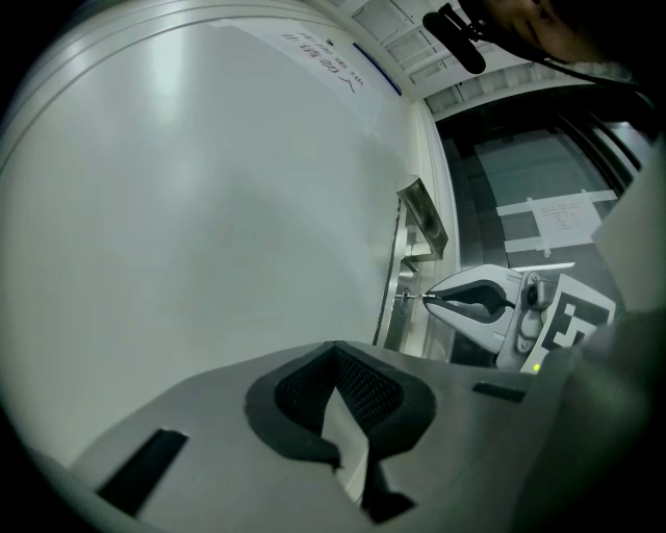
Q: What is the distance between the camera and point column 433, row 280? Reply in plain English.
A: The camera is separated from point column 433, row 280 by 9.2 in.
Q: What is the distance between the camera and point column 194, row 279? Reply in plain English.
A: The camera is separated from point column 194, row 279 by 3.0 in.
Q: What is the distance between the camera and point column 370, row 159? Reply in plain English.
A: The camera is separated from point column 370, row 159 by 8.0 in.
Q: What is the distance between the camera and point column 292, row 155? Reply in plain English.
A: The camera is separated from point column 292, row 155 by 4.9 in.
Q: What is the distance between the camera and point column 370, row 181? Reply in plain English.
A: The camera is separated from point column 370, row 181 by 7.7 in.
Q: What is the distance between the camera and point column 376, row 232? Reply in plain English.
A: The camera is separated from point column 376, row 232 by 7.5 in.
